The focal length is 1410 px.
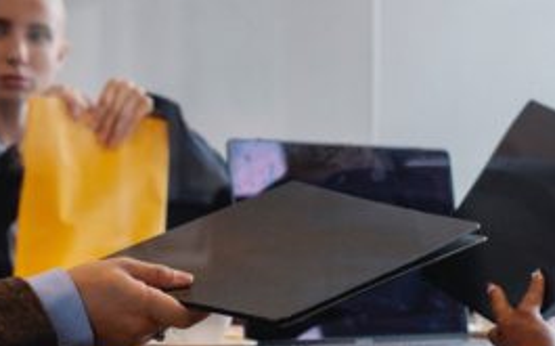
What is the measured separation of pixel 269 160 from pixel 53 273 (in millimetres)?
546

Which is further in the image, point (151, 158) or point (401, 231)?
point (151, 158)

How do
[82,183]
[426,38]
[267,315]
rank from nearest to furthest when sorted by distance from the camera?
[267,315]
[82,183]
[426,38]

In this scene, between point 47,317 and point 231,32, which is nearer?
point 47,317

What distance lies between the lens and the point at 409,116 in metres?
1.89

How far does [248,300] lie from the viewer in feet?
3.57

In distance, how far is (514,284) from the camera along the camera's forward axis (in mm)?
1313

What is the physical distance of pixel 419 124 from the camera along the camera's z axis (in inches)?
72.9

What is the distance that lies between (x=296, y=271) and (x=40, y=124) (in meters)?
0.52

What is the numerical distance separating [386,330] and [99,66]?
0.77 metres

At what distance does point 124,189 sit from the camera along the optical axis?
4.95 ft

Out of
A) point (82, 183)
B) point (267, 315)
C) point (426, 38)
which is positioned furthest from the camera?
point (426, 38)

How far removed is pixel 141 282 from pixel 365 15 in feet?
3.24

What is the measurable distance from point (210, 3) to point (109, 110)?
671mm

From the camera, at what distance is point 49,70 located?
1972 millimetres

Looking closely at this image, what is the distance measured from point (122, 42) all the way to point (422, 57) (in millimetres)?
491

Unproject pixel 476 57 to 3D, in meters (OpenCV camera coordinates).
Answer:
(0.25, -0.15, 1.81)

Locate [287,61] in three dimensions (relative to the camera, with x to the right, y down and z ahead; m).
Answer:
(0.02, -0.17, 2.17)

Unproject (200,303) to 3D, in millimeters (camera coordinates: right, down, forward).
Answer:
(-60, 101, 1095)

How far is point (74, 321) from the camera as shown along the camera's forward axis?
1.09m

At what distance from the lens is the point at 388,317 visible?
1553 millimetres

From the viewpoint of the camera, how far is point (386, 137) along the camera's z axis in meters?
1.90
